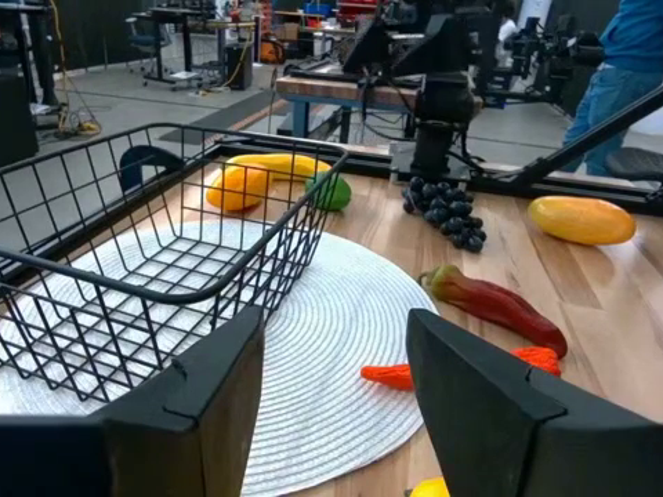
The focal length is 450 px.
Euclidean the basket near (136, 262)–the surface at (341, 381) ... 10 inches
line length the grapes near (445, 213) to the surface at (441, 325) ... 19 inches
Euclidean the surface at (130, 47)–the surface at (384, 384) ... 220 inches
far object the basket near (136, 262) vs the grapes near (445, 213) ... the grapes
